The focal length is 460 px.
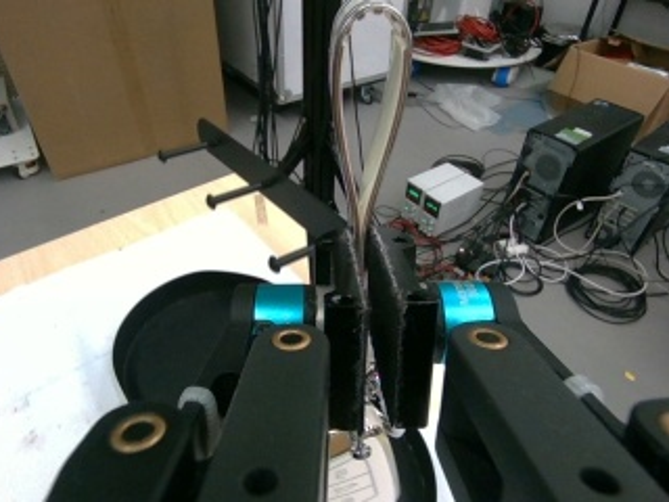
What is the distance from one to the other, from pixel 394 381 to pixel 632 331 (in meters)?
1.459

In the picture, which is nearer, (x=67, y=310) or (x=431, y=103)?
(x=67, y=310)

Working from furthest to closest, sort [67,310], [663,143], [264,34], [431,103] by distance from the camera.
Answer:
1. [431,103]
2. [663,143]
3. [264,34]
4. [67,310]

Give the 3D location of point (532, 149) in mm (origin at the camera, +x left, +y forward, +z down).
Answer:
(-609, 1430, -314)

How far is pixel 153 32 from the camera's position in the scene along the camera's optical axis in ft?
5.248

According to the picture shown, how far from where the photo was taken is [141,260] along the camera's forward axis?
481 millimetres

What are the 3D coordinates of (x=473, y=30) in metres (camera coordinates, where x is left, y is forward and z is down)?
(-0.775, 2.568, -1.235)

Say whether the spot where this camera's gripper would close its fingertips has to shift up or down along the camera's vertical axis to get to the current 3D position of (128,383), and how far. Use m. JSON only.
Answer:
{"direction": "down", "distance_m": 0.102}

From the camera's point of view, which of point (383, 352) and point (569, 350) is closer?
point (383, 352)

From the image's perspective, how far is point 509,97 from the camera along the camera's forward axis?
8.151 ft

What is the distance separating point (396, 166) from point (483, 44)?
1.170 metres

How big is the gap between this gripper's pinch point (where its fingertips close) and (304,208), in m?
0.144

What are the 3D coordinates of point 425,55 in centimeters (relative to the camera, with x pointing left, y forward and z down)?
(-48.4, 245.2, -104.8)

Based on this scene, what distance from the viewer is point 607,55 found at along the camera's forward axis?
7.379ft

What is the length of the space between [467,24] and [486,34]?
0.396ft

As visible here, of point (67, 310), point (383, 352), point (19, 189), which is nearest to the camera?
point (383, 352)

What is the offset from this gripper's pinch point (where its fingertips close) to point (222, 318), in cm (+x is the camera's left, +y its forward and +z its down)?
(10.9, 31.0, 5.7)

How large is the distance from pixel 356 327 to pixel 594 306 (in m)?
1.469

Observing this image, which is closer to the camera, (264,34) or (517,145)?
(264,34)

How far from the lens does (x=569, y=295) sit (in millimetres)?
1376

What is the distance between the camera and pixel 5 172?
1.722 meters

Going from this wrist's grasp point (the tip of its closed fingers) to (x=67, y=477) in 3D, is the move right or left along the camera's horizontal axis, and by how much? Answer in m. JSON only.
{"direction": "left", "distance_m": 0.031}

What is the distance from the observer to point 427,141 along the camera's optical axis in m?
2.095

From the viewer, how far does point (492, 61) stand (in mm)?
2492

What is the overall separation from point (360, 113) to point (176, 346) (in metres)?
2.053

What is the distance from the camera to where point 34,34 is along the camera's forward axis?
1392mm
